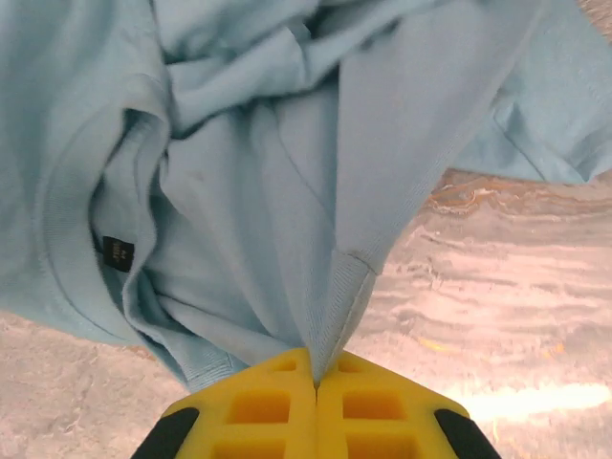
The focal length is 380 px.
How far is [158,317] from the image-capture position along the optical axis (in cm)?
20.3

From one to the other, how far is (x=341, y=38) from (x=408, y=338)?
0.522ft

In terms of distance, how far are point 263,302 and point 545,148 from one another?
0.527ft

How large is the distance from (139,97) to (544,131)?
206 mm

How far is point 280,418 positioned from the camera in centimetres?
7.1

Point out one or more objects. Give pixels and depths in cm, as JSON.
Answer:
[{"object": "t-shirt", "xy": [258, 172], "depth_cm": 19.6}]

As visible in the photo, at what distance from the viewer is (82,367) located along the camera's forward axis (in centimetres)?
22.8

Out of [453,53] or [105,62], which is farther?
[105,62]

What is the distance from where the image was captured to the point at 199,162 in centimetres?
18.8

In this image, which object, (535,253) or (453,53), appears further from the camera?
(535,253)

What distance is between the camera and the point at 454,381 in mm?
200

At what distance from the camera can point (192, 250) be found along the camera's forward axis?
7.94 inches

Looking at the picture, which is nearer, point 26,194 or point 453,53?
point 453,53

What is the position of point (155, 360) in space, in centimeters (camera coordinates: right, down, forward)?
(-9.2, 7.7, 22.2)

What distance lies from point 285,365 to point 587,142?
0.634 feet

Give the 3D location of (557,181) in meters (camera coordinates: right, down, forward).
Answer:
(0.127, -0.025, 0.191)

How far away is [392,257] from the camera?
20.5 cm

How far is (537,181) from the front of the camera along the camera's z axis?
19.5cm
